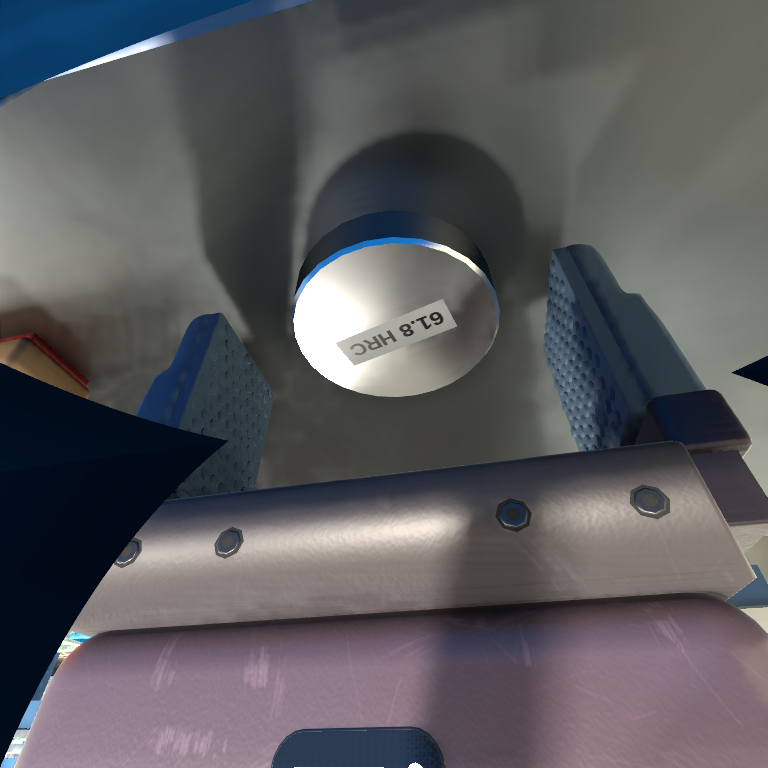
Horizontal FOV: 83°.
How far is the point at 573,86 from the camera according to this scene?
93 mm

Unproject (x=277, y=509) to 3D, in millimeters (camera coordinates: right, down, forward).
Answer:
(-17, 20, 69)

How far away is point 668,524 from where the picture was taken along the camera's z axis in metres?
0.056

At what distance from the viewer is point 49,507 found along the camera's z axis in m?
0.018

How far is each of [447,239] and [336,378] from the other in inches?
2.21

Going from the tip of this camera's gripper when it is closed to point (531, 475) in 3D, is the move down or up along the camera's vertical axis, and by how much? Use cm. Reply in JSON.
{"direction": "down", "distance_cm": 2.9}

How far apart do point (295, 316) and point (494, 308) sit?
0.055 metres

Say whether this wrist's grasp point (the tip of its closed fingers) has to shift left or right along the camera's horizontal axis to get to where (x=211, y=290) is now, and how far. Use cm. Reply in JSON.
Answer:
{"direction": "left", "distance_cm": 5.5}

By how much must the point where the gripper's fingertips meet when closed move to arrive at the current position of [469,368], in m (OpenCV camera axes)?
(0.025, 0.011, 0.007)

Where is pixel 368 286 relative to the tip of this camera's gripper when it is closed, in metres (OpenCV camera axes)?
(-0.006, -0.010, -0.017)

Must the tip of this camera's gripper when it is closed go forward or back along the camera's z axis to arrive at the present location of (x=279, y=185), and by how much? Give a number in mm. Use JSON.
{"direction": "back", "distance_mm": 22}

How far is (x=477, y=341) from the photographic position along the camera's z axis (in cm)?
12.8

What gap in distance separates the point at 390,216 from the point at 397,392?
5.8 centimetres

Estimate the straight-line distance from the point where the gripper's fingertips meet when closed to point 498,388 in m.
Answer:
0.059

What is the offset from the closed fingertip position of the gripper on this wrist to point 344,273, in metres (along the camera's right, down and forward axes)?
(-0.012, -0.013, -0.020)

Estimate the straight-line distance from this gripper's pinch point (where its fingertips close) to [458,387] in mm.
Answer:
48

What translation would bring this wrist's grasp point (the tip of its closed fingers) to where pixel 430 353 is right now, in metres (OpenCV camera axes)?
(0.012, 0.006, 0.001)

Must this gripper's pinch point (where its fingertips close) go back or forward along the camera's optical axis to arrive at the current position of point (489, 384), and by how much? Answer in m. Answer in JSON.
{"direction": "forward", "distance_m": 0.035}

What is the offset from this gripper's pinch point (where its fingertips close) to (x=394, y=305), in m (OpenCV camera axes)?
(0.001, -0.006, -0.013)

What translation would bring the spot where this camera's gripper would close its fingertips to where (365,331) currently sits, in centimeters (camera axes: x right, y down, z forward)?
(-0.7, 0.0, -0.6)
